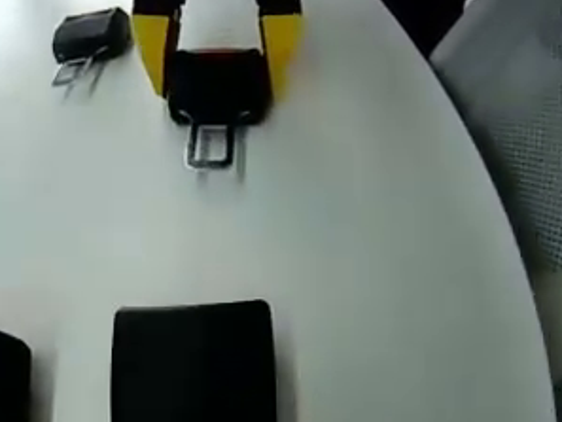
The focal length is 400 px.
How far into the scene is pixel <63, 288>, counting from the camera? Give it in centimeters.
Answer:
Roughly 15.0 centimeters.
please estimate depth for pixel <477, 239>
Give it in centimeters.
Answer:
Roughly 18.7 centimeters.
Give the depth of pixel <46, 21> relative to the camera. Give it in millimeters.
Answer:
Roughly 299 millimeters.
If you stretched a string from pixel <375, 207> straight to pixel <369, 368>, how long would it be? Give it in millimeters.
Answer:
Roughly 77 millimeters.
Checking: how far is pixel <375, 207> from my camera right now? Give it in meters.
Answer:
Roughly 0.190 meters.
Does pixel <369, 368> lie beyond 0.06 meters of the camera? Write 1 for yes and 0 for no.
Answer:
1
